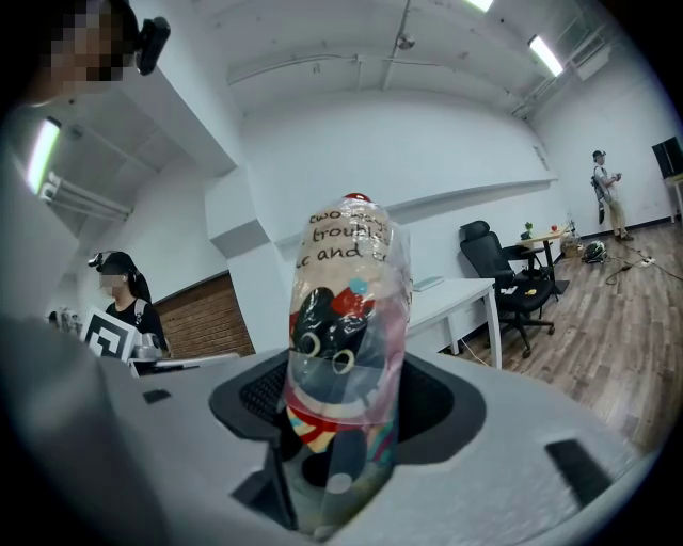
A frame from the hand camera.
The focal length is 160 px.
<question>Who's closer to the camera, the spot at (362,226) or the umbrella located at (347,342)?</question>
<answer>Of the spot at (362,226) and the umbrella located at (347,342), the lower depth value goes to the umbrella located at (347,342).</answer>
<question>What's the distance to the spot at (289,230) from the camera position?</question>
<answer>The depth of the spot at (289,230) is 1198 mm.</answer>
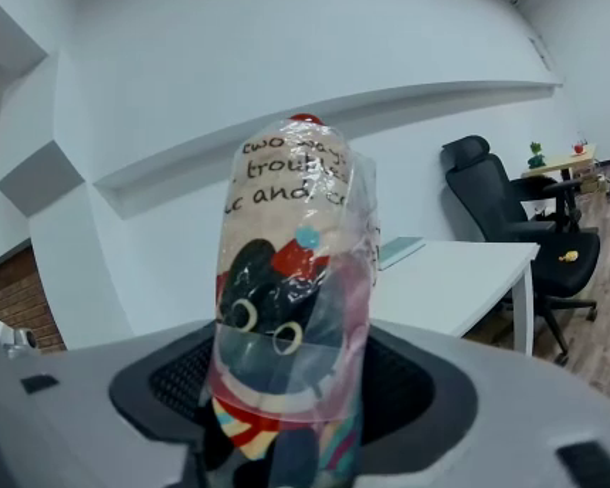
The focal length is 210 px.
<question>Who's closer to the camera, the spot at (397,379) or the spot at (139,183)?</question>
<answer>Of the spot at (397,379) and the spot at (139,183), the lower depth value goes to the spot at (397,379).</answer>
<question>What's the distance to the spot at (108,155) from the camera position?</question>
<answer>The depth of the spot at (108,155) is 599 mm.</answer>
